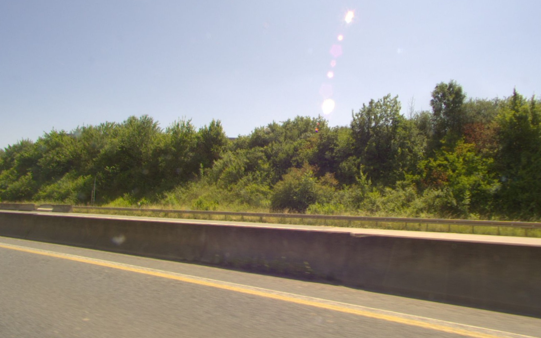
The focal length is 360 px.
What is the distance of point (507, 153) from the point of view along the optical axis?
25265 mm

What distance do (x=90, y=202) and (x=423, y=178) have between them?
151 feet

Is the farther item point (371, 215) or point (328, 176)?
point (328, 176)

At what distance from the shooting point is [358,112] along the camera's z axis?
122ft

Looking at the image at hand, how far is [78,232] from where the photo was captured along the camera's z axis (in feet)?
35.4

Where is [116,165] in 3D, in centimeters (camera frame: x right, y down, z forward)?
(-2322, -41, 5617)

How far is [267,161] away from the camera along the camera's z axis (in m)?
40.7

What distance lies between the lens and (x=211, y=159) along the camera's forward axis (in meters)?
49.1

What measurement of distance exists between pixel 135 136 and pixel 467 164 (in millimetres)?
43813

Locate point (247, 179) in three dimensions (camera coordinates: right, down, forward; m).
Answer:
(-2.49, 1.17, 40.34)

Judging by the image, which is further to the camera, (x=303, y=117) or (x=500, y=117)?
(x=303, y=117)

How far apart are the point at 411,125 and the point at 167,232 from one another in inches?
1134

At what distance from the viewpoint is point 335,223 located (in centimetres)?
2524

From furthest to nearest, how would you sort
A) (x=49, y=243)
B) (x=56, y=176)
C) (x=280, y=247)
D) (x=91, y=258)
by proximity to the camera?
(x=56, y=176)
(x=49, y=243)
(x=91, y=258)
(x=280, y=247)

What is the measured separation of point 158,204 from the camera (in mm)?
43880

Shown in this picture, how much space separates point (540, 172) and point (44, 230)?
27506 mm

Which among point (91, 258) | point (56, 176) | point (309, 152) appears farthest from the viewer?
point (56, 176)

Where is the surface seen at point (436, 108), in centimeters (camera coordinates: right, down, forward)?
(1500, -528, 3151)

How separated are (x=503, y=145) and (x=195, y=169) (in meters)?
35.5

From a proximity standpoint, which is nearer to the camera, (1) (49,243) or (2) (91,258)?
(2) (91,258)

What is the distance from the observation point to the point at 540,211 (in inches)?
858

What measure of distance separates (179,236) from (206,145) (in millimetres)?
44666

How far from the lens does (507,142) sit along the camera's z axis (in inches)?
1098
